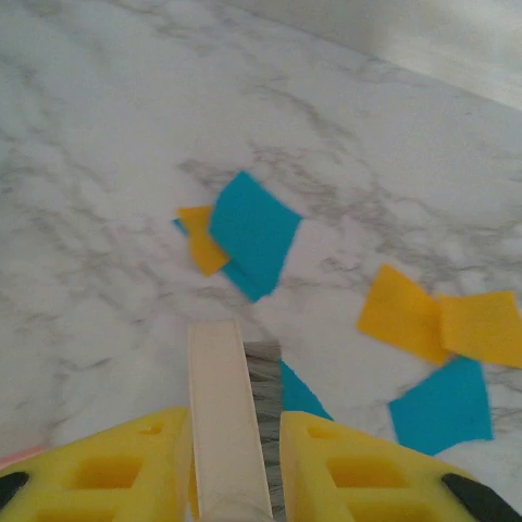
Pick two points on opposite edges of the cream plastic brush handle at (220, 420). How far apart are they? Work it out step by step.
Physical span ≈ 1.3 cm
Edges: (193, 424), (256, 416)
Span in the image = sqrt((256 - 193)^2 + (424 - 416)^2) = 64 px
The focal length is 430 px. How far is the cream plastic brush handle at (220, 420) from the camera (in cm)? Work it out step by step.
Depth = focal length * physical span / span in the image = 430 * 1.3 / 64 = 8.7 cm
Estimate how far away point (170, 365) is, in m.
0.240
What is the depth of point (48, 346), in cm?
23.7
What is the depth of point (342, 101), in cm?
33.2
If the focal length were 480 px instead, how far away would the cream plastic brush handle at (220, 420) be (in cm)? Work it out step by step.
Depth = focal length * physical span / span in the image = 480 * 1.3 / 64 = 9.8 cm
